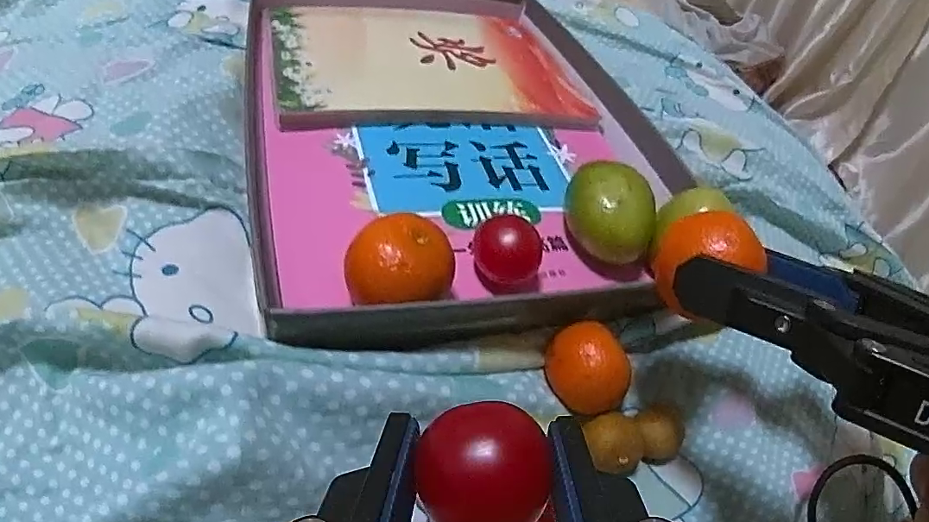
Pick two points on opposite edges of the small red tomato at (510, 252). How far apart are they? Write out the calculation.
Real span ≈ 2.9 cm
Endpoints: (472, 256), (544, 249)
Span in the image = √((544 - 472)² + (256 - 249)²) = 72 px
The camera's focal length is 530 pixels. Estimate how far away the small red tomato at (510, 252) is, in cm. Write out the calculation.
Distance from the camera = focal length × real span / span in the image = 530 × 2.9 / 72 = 21.3 cm
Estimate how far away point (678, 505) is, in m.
0.200
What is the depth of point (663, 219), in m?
0.245
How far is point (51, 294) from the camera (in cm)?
15.8
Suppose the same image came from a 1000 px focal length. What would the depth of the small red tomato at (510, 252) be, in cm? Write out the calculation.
Distance from the camera = focal length × real span / span in the image = 1000 × 2.9 / 72 = 40.3 cm
